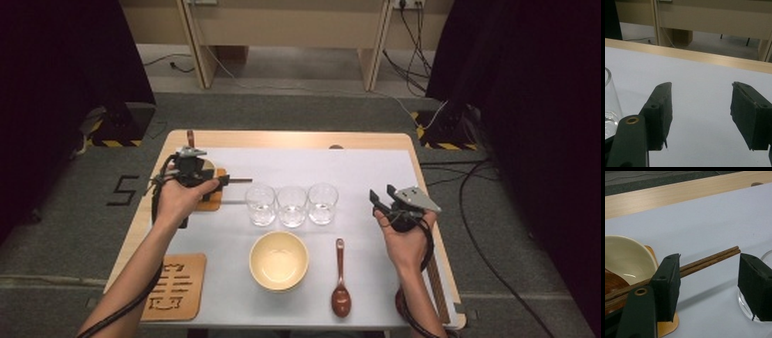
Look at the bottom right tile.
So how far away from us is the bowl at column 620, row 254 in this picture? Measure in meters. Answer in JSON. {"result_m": 0.204}
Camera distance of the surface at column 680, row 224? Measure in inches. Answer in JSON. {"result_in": 11.5}
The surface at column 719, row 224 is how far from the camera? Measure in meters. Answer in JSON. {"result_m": 0.298}
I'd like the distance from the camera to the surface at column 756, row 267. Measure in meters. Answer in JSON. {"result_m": 0.079}
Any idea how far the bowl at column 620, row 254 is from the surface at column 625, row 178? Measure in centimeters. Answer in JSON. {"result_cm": 155.1}
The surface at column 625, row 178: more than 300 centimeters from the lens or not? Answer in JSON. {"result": false}
